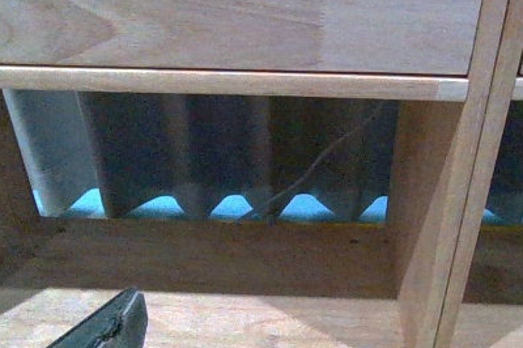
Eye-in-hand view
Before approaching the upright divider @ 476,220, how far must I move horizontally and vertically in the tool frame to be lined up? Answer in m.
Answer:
0.146 m right; 0.180 m down.
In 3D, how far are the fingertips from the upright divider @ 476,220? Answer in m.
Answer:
Approx. 0.396 m.
